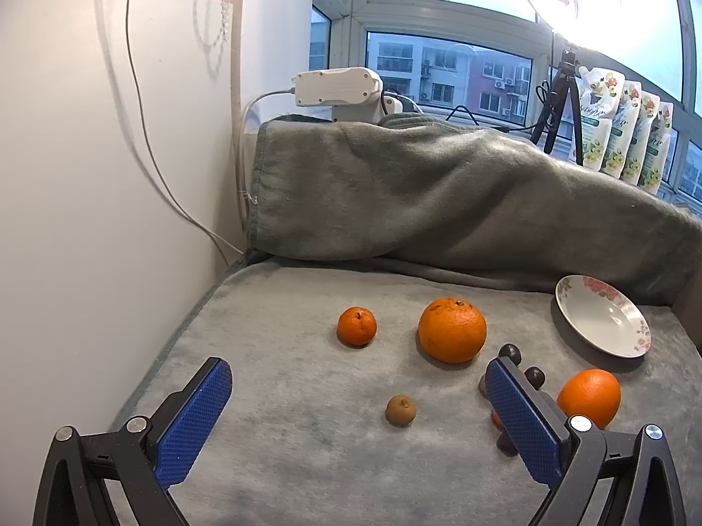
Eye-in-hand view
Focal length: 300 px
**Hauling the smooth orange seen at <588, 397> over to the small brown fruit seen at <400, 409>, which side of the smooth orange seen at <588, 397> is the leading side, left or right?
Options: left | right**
left

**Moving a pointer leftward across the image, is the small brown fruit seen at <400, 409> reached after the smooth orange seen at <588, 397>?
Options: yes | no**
yes

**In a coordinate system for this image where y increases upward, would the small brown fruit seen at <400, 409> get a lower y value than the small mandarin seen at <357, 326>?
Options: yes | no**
yes

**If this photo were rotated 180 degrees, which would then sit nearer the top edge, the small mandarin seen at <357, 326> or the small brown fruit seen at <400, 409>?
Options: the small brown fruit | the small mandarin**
the small brown fruit

